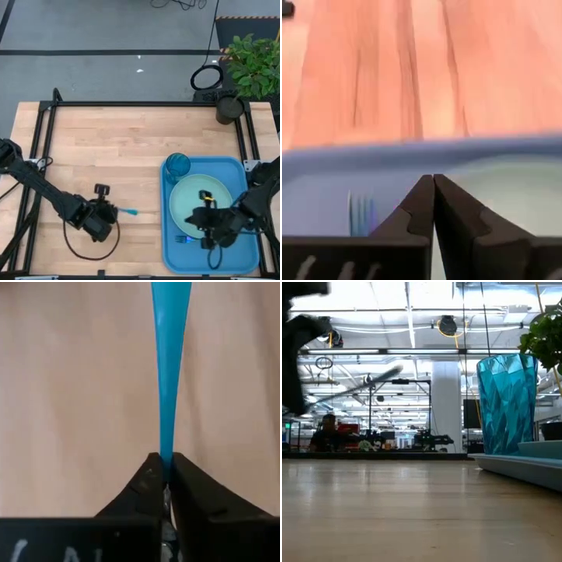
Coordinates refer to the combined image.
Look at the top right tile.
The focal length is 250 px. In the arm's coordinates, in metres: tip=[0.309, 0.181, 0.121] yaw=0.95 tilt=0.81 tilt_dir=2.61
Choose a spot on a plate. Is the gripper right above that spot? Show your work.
Plate: at (530, 193)
Going straight down, the gripper lands at: (432, 222)
Offset right in the picture ≈ 0.087 m
Offset up in the picture ≈ 0.021 m
Picture right, in the arm's axes = (cos(yaw), sin(yaw)) = (cos(0.95), sin(0.95)) = (0.582, 0.813)
Picture up, in the arm's axes = (-sin(yaw), cos(yaw)) = (-0.813, 0.582)
Move = offset right × picture right + offset up × picture up = 0.087 × (0.582, 0.813) + 0.021 × (-0.813, 0.582) = (0.034, 0.083) m
New position = tip + move = (0.309, 0.181) + (0.034, 0.083) = (0.343, 0.264) m
Distance to move = √(0.034² + 0.083²) = 0.090 m
Lined up (within 0.02 m)? 0.090 ≥ 0.02, so no
